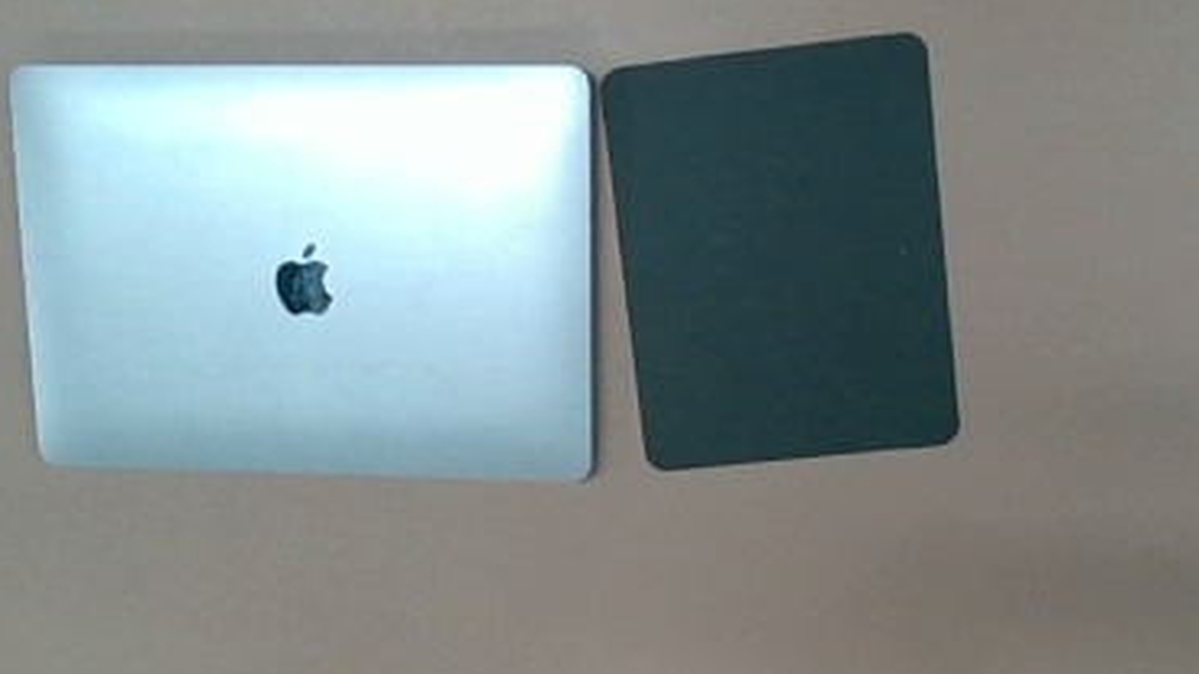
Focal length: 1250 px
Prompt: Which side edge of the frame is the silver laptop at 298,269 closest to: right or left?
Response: left

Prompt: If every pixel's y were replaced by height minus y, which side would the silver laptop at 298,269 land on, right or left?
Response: left

